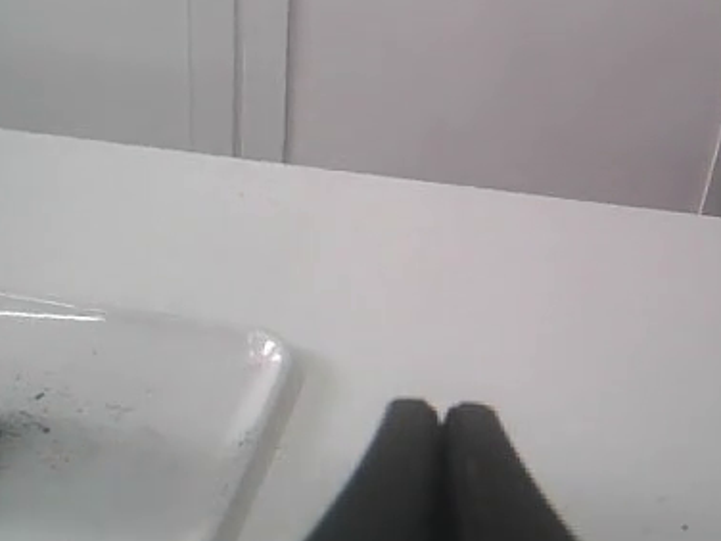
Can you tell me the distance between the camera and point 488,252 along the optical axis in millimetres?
664

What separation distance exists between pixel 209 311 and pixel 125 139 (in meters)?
0.782

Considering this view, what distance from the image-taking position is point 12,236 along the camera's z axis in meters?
0.645

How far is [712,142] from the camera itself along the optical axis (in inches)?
46.37

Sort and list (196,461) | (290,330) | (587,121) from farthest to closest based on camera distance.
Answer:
1. (587,121)
2. (290,330)
3. (196,461)

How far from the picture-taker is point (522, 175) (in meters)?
1.235

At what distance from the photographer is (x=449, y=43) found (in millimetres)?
1169

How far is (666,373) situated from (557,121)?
27.46 inches

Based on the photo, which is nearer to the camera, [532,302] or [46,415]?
[46,415]

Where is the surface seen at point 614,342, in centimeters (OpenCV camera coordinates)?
(15.6, 4.4, 57.2)

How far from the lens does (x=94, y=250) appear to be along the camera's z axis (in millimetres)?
636

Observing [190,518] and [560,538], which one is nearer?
[560,538]

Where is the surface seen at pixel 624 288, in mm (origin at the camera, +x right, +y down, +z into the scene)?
(178, 13, 629)

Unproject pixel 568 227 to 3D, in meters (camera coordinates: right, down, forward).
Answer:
(0.158, -0.033, 0.705)

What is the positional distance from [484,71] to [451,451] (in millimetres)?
1120

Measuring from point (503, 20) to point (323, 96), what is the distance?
25.6cm

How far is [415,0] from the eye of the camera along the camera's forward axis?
1151 millimetres

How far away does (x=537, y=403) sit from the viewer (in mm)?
514

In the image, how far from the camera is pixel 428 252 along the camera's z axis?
0.659 meters

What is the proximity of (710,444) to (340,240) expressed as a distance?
0.942ft

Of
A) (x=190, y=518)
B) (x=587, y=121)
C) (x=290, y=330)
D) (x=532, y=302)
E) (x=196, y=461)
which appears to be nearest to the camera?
(x=190, y=518)

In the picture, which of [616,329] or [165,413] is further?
[616,329]

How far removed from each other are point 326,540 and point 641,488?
0.410 metres
